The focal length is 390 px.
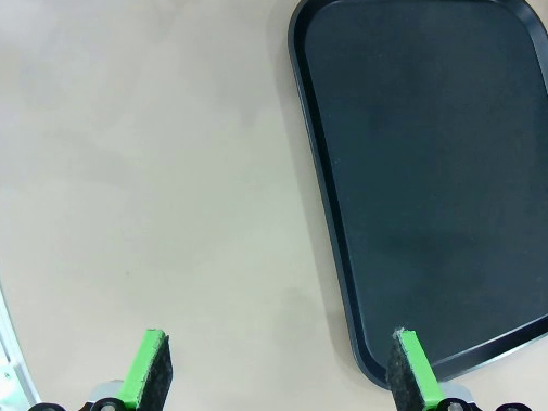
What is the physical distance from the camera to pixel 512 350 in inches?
11.86

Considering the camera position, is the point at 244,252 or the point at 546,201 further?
the point at 546,201

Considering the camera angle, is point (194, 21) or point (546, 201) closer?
point (194, 21)

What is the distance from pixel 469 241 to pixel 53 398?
39.1 centimetres

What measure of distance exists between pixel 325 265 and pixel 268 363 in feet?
0.30

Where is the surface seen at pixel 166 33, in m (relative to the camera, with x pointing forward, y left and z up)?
(0.282, 0.085, 0.137)

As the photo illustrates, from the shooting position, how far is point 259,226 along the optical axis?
29.2 cm

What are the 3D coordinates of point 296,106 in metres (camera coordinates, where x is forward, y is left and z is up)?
(0.293, -0.017, 0.075)

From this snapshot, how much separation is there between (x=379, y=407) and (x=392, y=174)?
20.3 cm

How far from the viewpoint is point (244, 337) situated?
294mm

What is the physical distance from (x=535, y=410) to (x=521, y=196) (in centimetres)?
24.6

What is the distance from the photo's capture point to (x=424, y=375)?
10.0 cm

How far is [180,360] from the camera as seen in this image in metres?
0.29

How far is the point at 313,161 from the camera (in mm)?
295

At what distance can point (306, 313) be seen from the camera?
0.30 m

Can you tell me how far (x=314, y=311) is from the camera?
0.977 ft

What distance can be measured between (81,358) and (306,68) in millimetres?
296

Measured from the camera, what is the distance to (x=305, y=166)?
0.965ft

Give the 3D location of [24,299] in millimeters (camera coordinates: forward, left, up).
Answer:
(277, 211, -76)

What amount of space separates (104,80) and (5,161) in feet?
0.35
